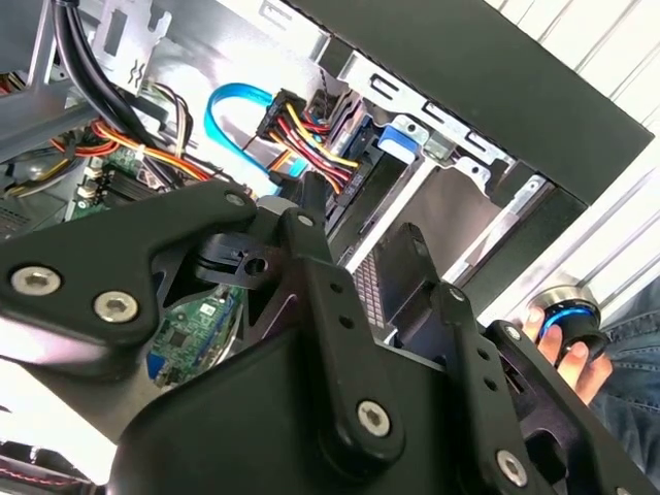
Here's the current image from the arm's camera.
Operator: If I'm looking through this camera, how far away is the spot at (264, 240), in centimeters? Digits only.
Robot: 11.2
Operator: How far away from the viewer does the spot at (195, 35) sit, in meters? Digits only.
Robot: 0.298
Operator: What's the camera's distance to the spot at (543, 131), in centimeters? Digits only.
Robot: 15.9
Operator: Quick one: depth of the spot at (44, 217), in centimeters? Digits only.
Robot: 33.6
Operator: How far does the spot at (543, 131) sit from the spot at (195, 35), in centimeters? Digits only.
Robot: 25.4
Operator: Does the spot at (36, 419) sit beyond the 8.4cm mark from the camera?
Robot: No
